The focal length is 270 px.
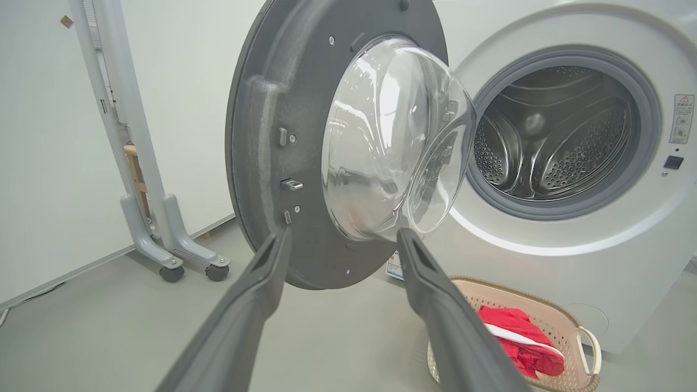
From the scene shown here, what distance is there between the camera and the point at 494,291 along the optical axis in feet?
1.937

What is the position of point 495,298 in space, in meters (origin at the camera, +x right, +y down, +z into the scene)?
(0.327, 0.241, 0.590)

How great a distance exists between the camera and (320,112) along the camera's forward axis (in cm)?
26.8

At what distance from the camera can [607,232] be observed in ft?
1.607

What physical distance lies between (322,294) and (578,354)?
0.555 meters

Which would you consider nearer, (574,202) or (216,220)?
(574,202)

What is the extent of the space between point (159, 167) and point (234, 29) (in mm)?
474

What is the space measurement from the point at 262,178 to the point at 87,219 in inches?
30.75

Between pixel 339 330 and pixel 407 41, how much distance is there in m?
0.605

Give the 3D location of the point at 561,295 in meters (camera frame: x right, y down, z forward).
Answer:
(0.456, 0.225, 0.557)

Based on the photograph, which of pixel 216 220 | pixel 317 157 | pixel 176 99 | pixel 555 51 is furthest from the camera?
pixel 216 220

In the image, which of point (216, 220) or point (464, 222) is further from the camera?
point (216, 220)

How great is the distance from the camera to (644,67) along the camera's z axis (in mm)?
382

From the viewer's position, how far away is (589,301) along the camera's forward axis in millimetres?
534

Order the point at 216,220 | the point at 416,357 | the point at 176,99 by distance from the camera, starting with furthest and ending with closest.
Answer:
the point at 216,220
the point at 176,99
the point at 416,357

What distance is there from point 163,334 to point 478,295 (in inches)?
28.27

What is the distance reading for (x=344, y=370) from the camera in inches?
21.25

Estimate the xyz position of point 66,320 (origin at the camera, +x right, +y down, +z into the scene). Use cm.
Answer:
(-67.1, 30.9, 59.8)

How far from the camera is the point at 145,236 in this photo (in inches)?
32.32

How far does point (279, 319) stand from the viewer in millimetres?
647

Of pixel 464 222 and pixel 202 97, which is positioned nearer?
pixel 464 222

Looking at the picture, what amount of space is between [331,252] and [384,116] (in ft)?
0.601

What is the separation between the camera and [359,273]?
1.386 ft
